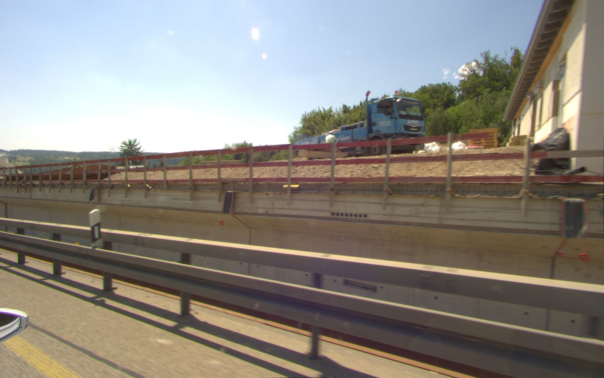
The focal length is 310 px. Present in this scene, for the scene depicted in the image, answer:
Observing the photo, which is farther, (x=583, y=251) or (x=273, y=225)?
(x=273, y=225)

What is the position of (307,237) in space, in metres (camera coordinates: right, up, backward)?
(0.21, -1.54, -11.51)

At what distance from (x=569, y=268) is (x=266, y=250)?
945cm

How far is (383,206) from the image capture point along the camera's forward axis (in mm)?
8893

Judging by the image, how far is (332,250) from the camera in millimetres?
10977

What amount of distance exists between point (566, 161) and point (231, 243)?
11.7 meters

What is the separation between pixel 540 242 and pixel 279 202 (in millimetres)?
7356

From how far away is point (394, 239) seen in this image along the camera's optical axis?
9660mm

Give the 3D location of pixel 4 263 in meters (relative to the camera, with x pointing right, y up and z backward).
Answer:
(-6.84, -1.52, -7.09)

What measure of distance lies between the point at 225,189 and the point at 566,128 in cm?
1092

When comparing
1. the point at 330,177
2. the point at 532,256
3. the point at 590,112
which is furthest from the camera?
the point at 330,177

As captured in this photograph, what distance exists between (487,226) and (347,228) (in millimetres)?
3811

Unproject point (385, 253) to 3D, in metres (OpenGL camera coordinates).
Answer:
(2.71, -1.82, -10.01)

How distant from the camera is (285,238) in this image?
12026 mm

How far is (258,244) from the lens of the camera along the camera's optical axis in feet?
41.7

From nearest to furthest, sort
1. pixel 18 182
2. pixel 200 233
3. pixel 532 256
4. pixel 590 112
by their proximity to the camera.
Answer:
1. pixel 590 112
2. pixel 532 256
3. pixel 200 233
4. pixel 18 182

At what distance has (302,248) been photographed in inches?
458

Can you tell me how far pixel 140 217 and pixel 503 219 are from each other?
16.9 metres

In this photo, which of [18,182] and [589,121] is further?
[18,182]

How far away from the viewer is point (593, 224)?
6.62 m

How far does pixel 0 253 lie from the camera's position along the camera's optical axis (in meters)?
8.49

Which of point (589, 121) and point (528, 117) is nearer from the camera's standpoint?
point (589, 121)

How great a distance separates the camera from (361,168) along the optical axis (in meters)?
11.0
